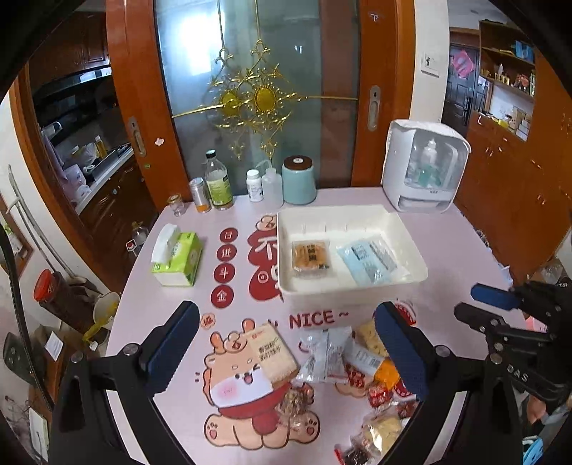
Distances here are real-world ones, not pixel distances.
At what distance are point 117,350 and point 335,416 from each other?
50.4 cm

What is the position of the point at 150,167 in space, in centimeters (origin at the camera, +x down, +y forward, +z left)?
(-27.8, 67.3, 49.8)

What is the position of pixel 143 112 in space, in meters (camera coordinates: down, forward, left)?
(-0.427, 0.516, 0.462)

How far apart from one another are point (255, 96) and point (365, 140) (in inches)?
15.41

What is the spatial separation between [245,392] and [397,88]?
898 millimetres

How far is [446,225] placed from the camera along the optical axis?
0.612 m

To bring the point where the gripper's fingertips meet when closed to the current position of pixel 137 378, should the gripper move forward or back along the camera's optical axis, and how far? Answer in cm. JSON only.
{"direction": "back", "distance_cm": 8.0}

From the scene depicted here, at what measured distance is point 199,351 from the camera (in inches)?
15.33

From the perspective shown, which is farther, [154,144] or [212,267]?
[154,144]

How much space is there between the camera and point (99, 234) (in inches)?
41.16

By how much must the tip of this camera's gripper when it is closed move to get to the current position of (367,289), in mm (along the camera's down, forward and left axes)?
(55, 260, -158)

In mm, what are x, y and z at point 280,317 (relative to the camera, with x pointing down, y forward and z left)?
(156, 444, 8)

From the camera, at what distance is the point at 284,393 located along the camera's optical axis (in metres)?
0.330

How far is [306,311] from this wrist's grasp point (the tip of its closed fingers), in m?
0.341

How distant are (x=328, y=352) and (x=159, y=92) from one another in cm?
80.0

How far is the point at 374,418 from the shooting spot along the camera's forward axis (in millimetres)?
274

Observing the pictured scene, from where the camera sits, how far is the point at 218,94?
1.772 ft

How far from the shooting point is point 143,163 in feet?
2.173

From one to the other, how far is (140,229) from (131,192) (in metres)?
0.332

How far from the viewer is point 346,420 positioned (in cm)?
28.2

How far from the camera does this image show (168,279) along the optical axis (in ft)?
1.570

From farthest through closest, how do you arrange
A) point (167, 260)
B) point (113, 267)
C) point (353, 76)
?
1. point (113, 267)
2. point (353, 76)
3. point (167, 260)

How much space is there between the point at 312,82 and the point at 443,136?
433 mm

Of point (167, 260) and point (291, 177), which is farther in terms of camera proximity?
point (291, 177)

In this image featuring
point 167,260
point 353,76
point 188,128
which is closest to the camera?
point 167,260

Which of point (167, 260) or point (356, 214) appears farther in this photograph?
point (356, 214)

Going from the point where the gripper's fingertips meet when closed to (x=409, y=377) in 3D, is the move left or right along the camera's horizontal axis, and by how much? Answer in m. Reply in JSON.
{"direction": "right", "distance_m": 0.051}
